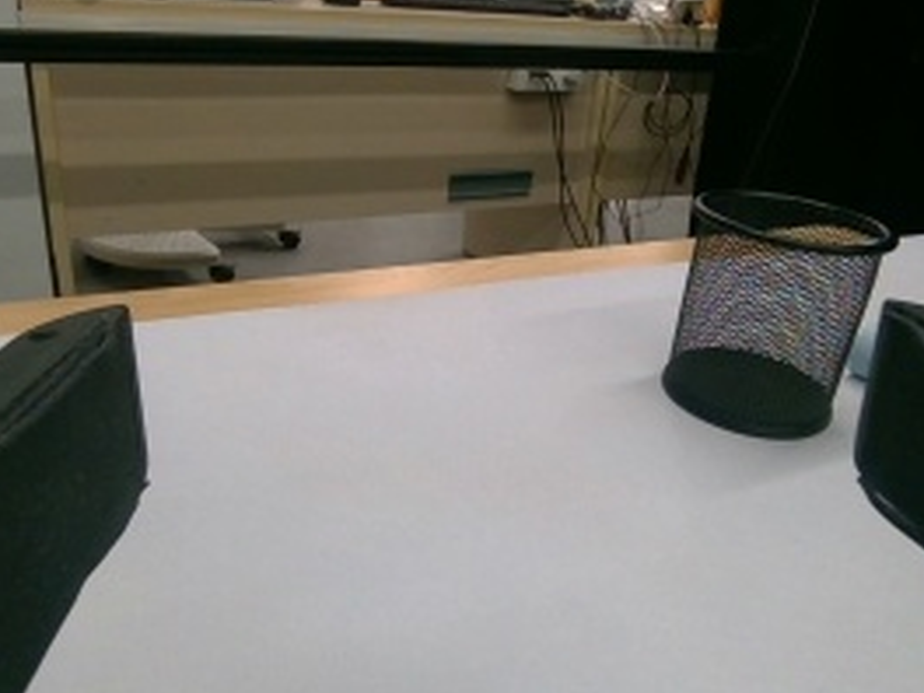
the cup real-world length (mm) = 125
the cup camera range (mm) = 340
